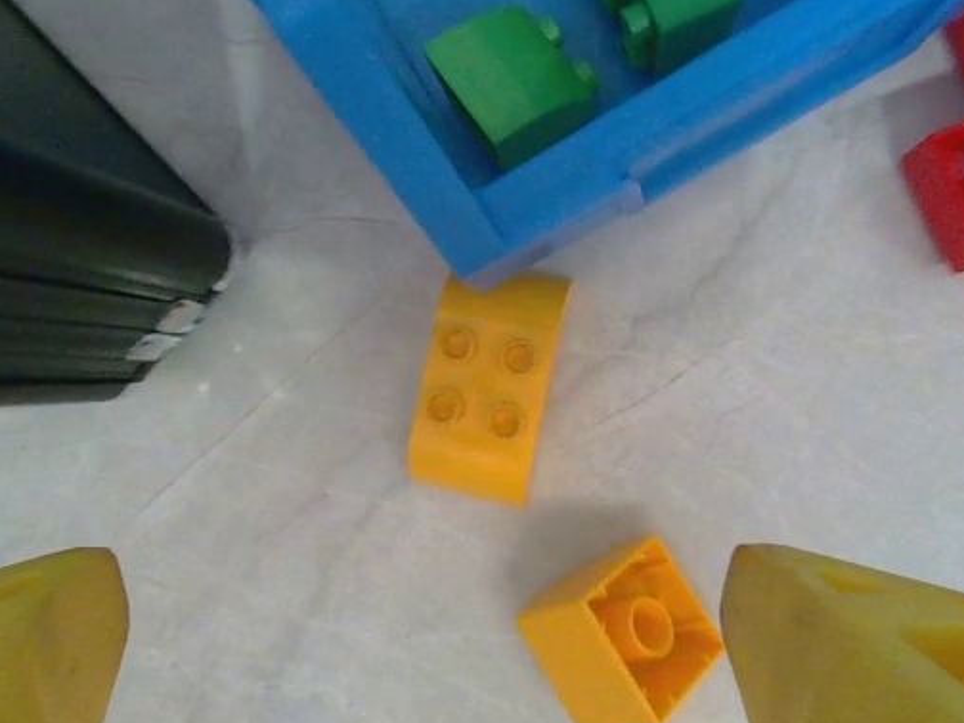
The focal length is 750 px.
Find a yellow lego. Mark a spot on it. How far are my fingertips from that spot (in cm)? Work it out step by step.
Where the fingertips would meet: pixel (422, 589), depth ≈ 9.3 cm
Yellow lego: pixel (624, 637), depth ≈ 17.3 cm
Ahead = object depth - fingertip depth = 17.3 - 9.3 = 8.0 cm
Right of the fingertips ≈ 4.8 cm
Down from the fingertips ≈ 4.2 cm
Total distance = √(ahead² + right² + down²) = √(8.0² + 4.8² + 4.2²) = 10.2 cm
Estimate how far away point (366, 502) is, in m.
0.21
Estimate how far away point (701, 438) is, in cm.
19.4
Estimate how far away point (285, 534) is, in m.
0.22
